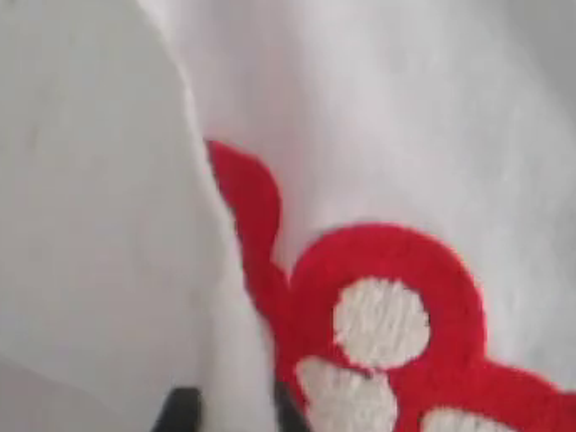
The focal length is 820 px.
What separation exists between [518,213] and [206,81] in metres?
0.07

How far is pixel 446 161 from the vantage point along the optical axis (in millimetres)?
175

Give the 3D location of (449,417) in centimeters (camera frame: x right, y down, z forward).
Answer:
(3.2, 4.1, 17.0)

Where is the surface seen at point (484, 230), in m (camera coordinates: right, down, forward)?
(0.040, 0.003, 0.172)

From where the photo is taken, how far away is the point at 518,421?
16.7 centimetres

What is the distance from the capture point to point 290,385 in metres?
0.18

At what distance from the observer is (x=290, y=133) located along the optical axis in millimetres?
184

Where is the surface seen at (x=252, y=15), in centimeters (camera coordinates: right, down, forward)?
(-0.8, -4.5, 18.7)

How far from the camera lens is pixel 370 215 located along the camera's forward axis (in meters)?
0.18

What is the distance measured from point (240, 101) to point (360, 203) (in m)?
0.04

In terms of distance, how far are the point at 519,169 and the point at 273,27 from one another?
61 millimetres

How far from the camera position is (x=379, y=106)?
179 millimetres

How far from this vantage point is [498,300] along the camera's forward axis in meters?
0.17

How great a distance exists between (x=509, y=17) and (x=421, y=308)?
6.2 centimetres

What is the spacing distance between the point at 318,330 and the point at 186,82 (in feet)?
0.21

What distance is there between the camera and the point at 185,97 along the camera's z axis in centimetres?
19.0

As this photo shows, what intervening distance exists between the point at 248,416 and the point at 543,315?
84mm

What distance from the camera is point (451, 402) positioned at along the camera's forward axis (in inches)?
6.69
